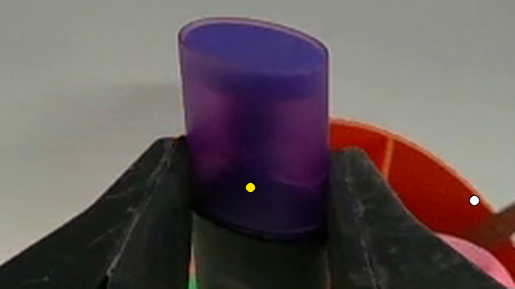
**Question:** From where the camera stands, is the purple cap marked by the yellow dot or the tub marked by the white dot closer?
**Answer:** purple cap

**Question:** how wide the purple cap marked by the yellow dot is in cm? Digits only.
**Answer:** 2.2

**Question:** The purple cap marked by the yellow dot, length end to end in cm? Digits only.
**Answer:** 3.6

